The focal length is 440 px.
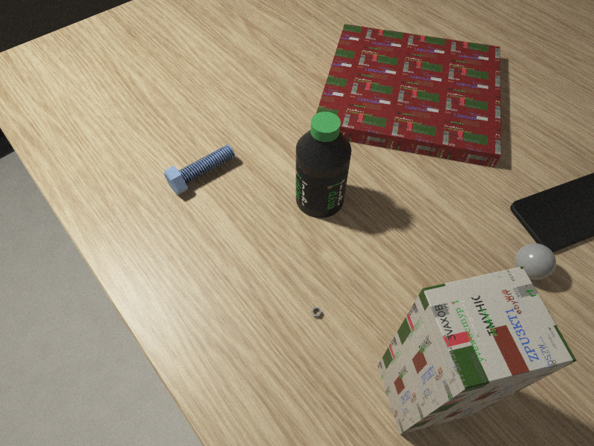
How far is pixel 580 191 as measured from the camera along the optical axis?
54.6cm

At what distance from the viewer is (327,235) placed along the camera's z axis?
0.520 meters

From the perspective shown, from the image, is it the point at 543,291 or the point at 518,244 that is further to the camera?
the point at 518,244

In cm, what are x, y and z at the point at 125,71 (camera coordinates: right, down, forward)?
(-26.7, -23.6, 68.1)

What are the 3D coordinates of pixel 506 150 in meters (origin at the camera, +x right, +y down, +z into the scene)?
(0.286, -0.099, 0.594)

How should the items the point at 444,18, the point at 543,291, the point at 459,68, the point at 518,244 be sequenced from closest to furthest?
the point at 543,291
the point at 518,244
the point at 459,68
the point at 444,18

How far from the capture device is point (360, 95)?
61.6 cm

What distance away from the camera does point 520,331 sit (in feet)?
0.869

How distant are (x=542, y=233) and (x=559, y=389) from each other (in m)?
0.176

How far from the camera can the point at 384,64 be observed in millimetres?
653

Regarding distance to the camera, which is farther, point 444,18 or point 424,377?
point 444,18

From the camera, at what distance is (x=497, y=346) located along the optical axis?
0.260 m

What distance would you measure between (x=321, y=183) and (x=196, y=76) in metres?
0.328

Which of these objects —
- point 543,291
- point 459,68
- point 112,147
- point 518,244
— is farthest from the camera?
point 459,68

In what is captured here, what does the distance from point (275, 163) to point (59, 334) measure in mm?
1024

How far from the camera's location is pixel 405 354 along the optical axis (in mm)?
342

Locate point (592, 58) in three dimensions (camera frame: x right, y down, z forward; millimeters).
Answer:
(475, -265, 703)

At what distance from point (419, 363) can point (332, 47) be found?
22.11 inches

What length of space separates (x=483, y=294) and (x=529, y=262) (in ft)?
0.743

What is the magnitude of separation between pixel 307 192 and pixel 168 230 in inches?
6.83

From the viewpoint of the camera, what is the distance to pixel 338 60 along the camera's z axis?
2.158ft

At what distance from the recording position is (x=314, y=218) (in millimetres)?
533

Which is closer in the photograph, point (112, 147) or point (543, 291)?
point (543, 291)
